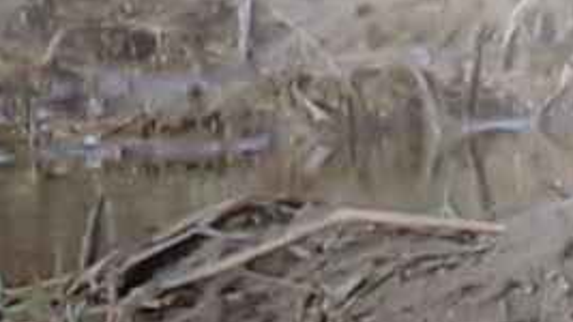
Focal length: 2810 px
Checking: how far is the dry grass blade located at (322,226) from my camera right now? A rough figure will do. approx. 1.6 m
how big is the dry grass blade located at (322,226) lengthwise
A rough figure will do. approx. 0.2 m
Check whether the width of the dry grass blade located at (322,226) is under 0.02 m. yes
